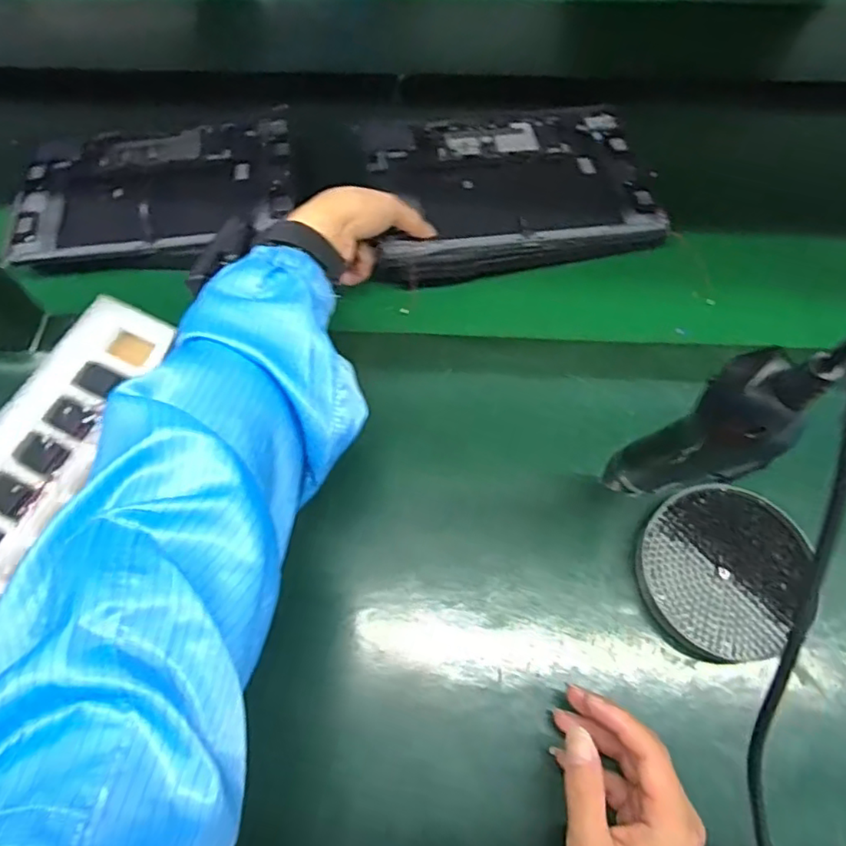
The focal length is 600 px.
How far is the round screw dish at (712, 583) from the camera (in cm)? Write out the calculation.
Edge pixels: (722, 484), (722, 663)
Real size ≈ 12.1 cm
Apparent size = 663 - 484 = 179 px
Depth = focal length × real size / apparent size = 600 × 12.1 / 179 = 40.6 cm
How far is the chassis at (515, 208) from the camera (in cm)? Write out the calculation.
Edge pixels: (381, 247), (670, 222)
Real size ≈ 26.6 cm
Apparent size = √((670 - 381)² + (247 - 222)²) = 290 px
Depth = focal length × real size / apparent size = 600 × 26.6 / 290 = 55.0 cm
